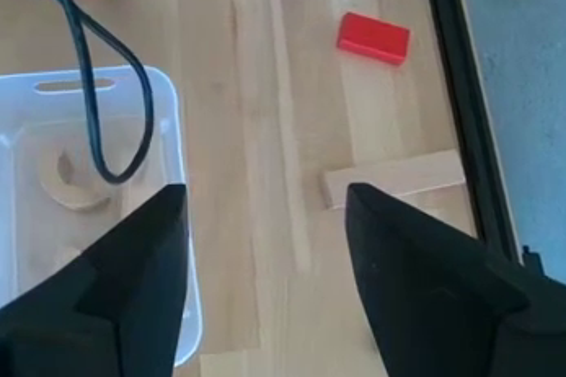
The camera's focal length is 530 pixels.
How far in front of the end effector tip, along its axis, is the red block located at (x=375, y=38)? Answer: ~37.7 centimetres
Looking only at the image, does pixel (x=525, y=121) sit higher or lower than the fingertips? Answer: higher
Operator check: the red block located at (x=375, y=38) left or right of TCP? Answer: right
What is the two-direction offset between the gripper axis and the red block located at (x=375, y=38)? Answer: 12.8 centimetres right, then 4.1 centimetres down
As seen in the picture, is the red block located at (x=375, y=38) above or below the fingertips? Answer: above
